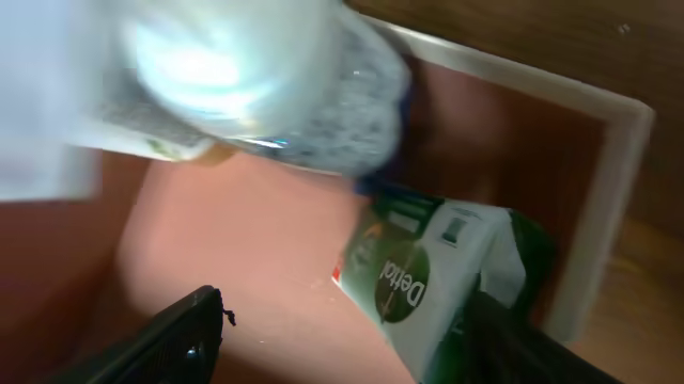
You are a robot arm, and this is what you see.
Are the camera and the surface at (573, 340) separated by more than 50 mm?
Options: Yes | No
Yes
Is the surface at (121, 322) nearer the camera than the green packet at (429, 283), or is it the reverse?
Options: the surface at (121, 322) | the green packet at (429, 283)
the green packet at (429, 283)
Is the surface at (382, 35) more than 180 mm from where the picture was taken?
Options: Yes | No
No
